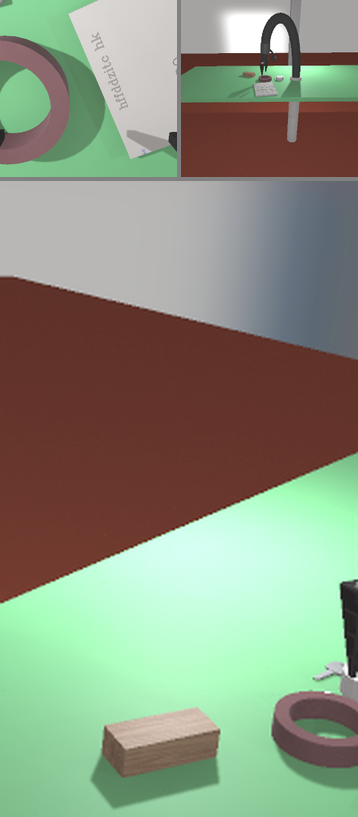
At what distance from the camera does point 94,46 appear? Approx. 16.8 cm
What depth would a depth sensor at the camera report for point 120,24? Approx. 16.4 cm
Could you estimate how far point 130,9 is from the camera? Approx. 16.0 cm
